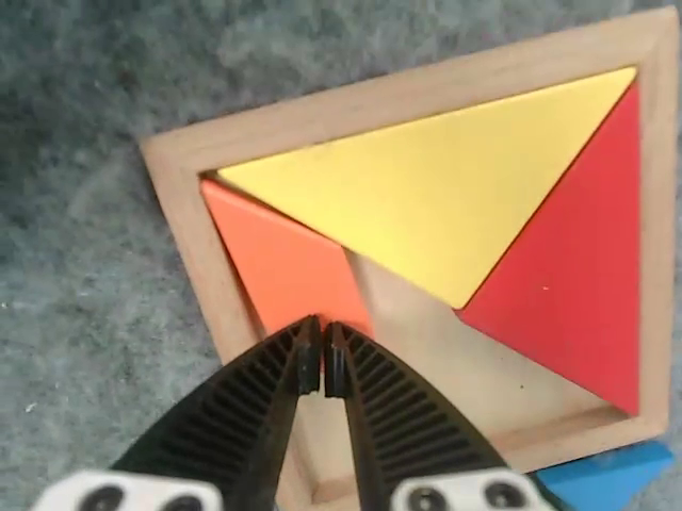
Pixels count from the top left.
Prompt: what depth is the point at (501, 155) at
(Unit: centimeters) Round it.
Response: about 11 cm

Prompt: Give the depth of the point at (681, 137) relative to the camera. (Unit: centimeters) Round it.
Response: about 13 cm

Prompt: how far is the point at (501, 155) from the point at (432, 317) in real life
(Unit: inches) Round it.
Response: about 2 in

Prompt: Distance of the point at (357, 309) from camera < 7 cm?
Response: no

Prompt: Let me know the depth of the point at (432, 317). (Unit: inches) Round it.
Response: about 5 in

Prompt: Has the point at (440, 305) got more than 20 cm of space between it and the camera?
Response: no

